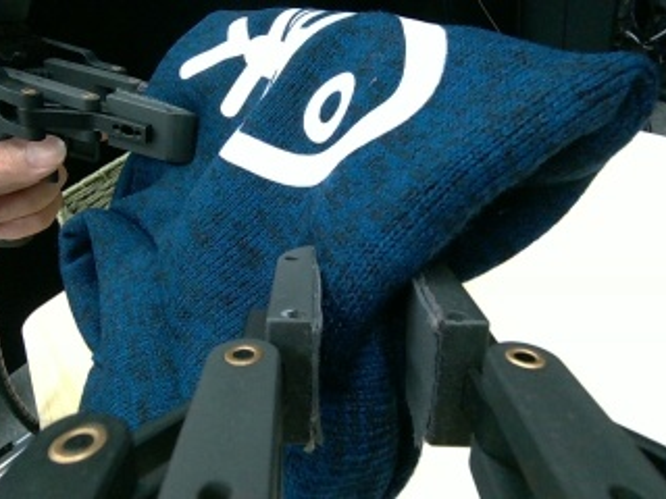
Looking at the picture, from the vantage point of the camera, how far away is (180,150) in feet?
0.644

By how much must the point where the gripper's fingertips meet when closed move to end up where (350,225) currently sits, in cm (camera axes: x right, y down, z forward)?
(0.0, -1.1, -2.4)

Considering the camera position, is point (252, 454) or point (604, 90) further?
point (604, 90)

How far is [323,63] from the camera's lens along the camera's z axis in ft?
0.391

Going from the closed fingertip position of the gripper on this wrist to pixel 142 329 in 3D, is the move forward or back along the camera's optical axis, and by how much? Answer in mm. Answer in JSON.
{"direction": "forward", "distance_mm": 26}

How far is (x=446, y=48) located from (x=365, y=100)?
0.79 inches

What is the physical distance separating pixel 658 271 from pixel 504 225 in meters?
0.315

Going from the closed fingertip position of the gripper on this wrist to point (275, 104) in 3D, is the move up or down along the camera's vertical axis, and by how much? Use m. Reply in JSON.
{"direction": "up", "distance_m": 0.047}

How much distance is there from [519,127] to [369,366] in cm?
4.9

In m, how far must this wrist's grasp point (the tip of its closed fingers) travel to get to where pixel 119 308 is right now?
0.094

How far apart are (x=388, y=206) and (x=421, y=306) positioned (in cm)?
1.9

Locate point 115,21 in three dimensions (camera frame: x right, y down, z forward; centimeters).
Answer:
(-46.3, -48.6, 93.6)

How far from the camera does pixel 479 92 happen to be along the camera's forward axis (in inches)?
3.25

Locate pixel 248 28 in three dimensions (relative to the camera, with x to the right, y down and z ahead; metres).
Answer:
(-0.035, -0.093, 0.187)

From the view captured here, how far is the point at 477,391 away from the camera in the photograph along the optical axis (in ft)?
0.225

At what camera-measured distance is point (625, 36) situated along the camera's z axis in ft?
4.362

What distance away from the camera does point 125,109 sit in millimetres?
191

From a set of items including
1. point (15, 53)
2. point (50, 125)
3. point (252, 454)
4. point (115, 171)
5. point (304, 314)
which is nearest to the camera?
point (252, 454)

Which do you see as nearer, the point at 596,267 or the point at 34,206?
the point at 34,206

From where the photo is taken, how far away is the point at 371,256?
0.272ft

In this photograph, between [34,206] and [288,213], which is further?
[34,206]

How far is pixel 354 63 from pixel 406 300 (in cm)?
6.0

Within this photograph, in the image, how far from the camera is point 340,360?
3.42 inches

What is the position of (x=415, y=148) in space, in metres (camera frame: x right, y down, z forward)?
(0.015, -0.019, 0.086)

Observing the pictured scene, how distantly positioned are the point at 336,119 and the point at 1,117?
159mm

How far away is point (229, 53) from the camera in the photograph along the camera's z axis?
0.189 m

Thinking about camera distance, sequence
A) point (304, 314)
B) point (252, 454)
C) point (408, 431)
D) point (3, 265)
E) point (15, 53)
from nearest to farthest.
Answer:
point (252, 454) → point (304, 314) → point (408, 431) → point (15, 53) → point (3, 265)
